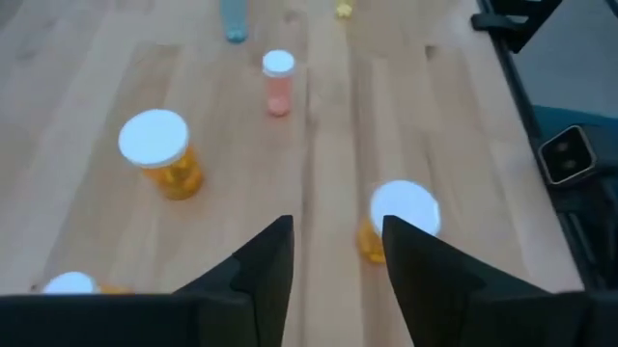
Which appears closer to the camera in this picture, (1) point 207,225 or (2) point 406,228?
(2) point 406,228

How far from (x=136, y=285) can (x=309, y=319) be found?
12.8 centimetres

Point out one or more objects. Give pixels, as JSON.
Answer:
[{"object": "amber bottle", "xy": [403, 214]}]

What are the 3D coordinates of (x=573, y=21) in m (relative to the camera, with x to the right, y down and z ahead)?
(1.365, -0.811, 1.617)

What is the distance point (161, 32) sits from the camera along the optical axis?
351mm

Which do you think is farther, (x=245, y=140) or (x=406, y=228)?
(x=245, y=140)

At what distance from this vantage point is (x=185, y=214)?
0.254 metres

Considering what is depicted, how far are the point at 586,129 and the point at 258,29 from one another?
0.341 metres

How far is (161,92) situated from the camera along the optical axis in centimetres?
31.1

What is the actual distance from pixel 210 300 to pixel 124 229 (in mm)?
245

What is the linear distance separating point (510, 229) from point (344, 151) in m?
0.161

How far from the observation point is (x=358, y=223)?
263 mm

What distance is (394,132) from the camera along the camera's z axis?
12.24 inches

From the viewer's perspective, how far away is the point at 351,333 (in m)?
0.223

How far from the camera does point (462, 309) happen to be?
0.060 metres

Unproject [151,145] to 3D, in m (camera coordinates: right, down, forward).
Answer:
(-0.107, -0.021, 0.206)

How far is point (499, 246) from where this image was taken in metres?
0.264

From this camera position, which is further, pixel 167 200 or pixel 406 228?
pixel 167 200
